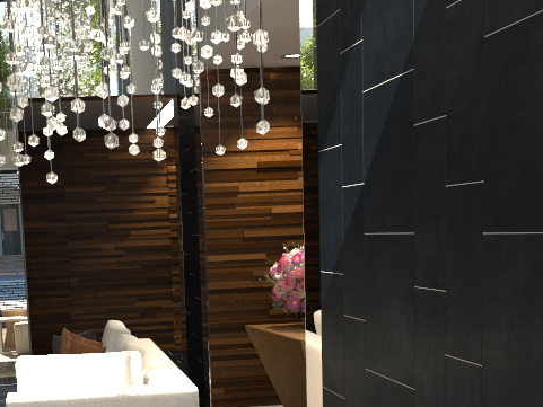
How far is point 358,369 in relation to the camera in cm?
416

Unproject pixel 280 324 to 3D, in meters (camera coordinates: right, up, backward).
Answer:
(0.08, -0.97, -7.84)

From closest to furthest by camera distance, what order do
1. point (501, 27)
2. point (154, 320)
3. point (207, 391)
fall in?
point (501, 27), point (207, 391), point (154, 320)

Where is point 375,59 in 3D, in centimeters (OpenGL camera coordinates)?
(38, 53, -395)

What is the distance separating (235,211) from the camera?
26.8 ft

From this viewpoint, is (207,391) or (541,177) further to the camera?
(207,391)

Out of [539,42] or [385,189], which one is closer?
[539,42]

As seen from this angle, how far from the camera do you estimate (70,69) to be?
9.29 m

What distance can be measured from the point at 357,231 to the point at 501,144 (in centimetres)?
133

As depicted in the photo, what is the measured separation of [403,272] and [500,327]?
790 mm

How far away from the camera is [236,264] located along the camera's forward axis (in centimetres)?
818

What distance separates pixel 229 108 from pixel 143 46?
4911mm

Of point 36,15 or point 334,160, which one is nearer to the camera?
point 334,160

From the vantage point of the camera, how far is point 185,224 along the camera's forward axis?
9221 millimetres

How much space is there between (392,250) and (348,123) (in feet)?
2.44

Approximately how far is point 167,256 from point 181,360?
1538 millimetres

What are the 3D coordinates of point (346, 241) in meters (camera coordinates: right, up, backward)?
(0.32, -0.17, -4.32)

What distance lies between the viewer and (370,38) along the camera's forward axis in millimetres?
3998

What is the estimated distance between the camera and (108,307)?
12146mm

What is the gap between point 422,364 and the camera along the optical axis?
3.45 metres

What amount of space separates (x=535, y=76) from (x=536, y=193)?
11.8 inches

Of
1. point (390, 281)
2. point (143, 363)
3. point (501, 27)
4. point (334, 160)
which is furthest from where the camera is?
point (143, 363)

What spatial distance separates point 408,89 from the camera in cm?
361
